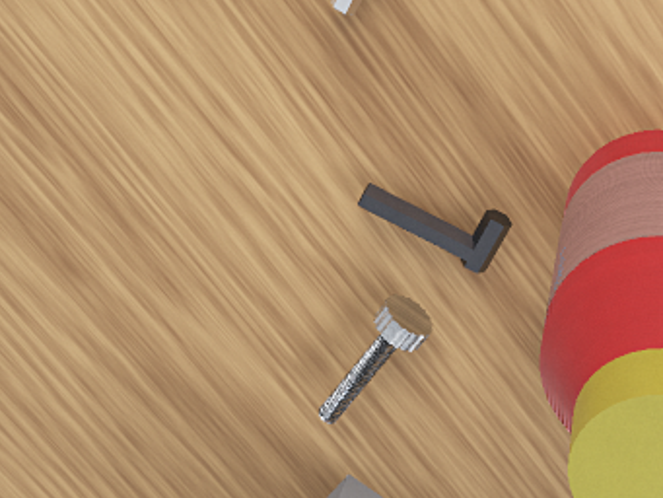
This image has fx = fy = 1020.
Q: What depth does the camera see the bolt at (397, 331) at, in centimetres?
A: roughly 25.6 cm
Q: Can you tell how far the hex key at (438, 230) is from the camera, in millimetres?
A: roughly 250 mm
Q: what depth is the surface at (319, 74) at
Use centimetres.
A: roughly 24.7 cm
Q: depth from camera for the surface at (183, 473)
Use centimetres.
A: roughly 31.5 cm
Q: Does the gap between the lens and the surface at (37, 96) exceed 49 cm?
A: no
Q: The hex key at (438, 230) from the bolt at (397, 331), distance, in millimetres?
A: roughly 28 mm
